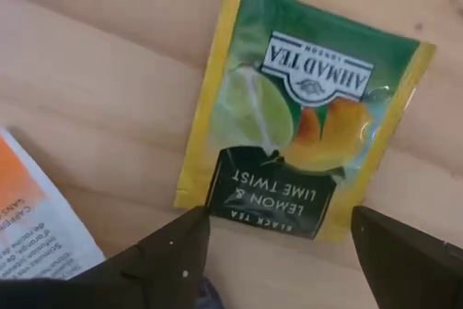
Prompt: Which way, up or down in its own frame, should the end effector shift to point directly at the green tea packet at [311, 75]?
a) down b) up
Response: b)

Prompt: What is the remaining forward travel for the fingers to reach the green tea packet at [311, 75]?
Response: 0.5 cm.

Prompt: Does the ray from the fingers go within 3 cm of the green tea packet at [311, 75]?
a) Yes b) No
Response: b)

